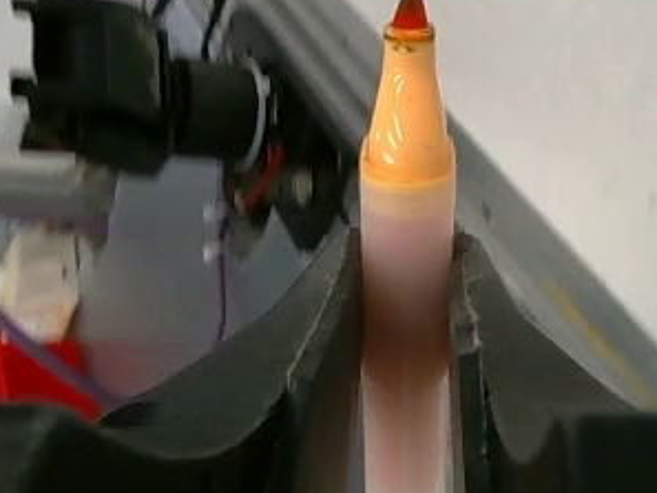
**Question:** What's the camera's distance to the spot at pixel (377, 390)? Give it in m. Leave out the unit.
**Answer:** 0.146

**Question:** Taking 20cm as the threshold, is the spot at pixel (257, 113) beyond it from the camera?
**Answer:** yes

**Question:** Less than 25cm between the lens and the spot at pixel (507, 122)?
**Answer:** no

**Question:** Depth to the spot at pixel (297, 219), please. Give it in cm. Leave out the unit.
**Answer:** 49.8

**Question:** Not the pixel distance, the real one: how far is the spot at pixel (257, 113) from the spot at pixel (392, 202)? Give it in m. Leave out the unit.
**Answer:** 0.387

